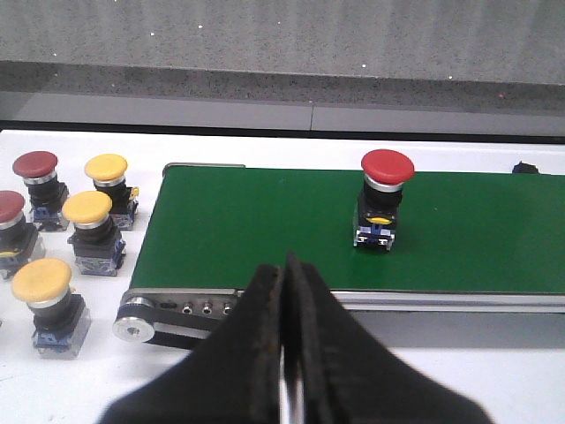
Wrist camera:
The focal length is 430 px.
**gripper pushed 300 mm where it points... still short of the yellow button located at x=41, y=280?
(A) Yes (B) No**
(B) No

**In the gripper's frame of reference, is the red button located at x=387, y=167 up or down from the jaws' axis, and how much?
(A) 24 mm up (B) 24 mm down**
(B) 24 mm down

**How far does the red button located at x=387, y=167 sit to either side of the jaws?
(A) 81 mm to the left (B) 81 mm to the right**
(B) 81 mm to the right

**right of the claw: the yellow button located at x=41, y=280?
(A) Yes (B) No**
(B) No

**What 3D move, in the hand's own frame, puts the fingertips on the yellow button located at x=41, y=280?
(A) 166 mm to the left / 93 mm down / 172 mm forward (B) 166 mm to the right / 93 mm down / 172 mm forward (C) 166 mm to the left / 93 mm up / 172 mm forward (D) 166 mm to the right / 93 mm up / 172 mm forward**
(A) 166 mm to the left / 93 mm down / 172 mm forward

